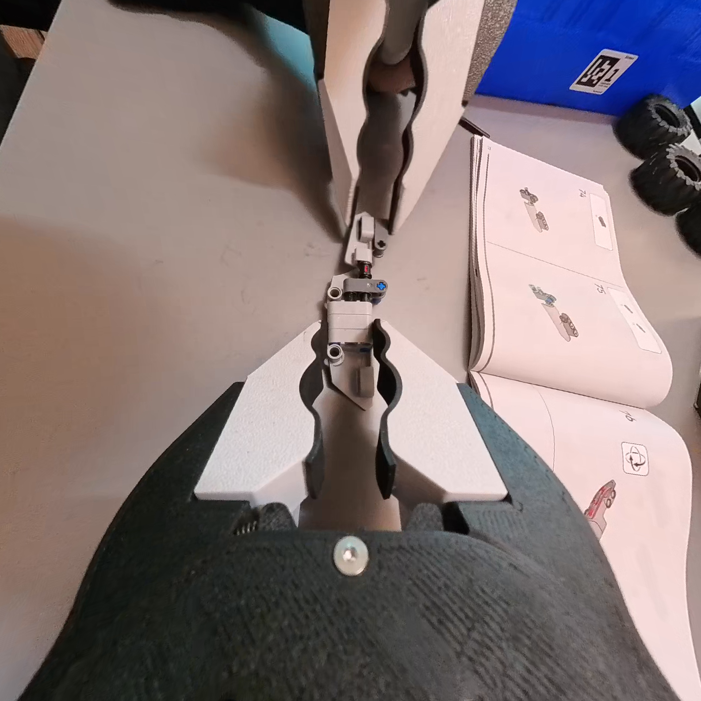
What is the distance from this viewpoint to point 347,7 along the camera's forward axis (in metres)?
0.13

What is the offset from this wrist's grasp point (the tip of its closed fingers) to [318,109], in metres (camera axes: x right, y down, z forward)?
(-0.022, -0.155, 0.054)

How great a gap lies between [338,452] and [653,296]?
10.74 inches

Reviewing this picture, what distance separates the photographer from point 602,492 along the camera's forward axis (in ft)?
0.51

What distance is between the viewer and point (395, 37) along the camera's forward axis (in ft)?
0.51

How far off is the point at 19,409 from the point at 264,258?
0.402 ft

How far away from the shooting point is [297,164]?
18.8 cm

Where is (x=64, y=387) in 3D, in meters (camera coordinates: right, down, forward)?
(-0.121, 0.016, 0.124)

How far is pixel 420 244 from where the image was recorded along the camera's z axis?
0.19 meters

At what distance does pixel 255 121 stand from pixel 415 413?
0.21 m

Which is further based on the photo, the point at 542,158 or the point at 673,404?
the point at 542,158

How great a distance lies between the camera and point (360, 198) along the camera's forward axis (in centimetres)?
19.2

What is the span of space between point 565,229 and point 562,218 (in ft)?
0.04

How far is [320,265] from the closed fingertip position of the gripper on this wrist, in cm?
4.3

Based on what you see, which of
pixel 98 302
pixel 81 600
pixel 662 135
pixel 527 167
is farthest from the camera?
pixel 662 135

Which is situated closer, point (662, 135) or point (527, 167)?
point (527, 167)

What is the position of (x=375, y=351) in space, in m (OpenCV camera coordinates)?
(0.011, 0.001, 0.130)

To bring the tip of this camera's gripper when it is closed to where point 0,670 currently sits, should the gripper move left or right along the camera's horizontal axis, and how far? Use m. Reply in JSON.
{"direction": "left", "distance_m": 0.115}

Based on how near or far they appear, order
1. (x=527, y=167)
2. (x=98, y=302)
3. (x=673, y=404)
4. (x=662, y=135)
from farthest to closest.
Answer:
1. (x=662, y=135)
2. (x=527, y=167)
3. (x=673, y=404)
4. (x=98, y=302)

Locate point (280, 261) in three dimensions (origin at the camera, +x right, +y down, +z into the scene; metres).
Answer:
(-0.039, -0.050, 0.166)

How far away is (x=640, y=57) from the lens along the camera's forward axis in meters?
0.24

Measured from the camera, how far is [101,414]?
125mm

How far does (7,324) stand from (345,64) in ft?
0.62

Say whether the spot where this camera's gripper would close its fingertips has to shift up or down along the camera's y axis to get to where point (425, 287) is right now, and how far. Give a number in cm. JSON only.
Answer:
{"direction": "up", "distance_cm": 2.5}

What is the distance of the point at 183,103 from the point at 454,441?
0.24 metres

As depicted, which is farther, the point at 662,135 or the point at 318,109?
the point at 662,135

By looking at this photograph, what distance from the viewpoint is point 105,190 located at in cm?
15.4
